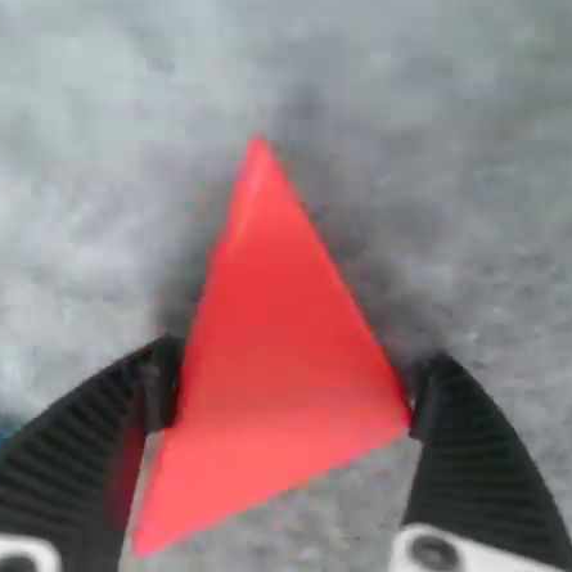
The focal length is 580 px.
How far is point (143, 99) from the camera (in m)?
0.093
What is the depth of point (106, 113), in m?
0.095
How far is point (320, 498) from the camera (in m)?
0.134
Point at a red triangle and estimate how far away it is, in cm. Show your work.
Pixel: (289, 388)
Edge pixels: (189, 343), (406, 406)
Size in the image = √((406 - 189)² + (406 - 343)²) = 226 px
Real size ≈ 4.4 cm
Distance from the camera = focal length · real size / size in the image = 580 · 4.4 / 226 = 11.3 cm
